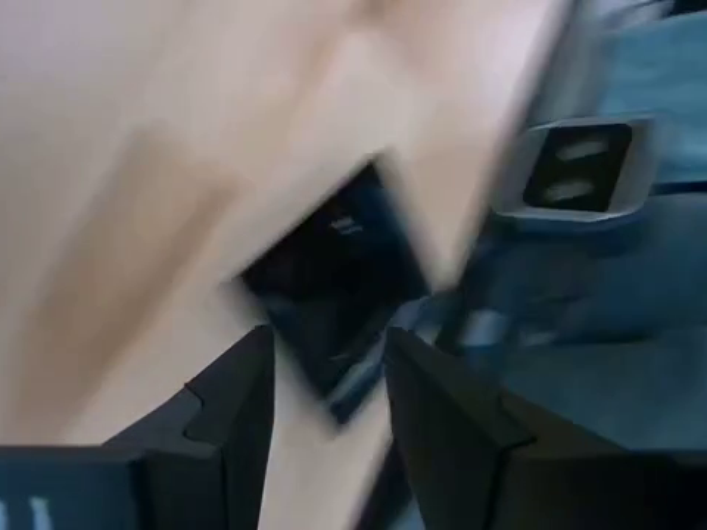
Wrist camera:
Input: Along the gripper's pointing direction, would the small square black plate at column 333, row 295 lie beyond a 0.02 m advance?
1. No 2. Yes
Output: 2
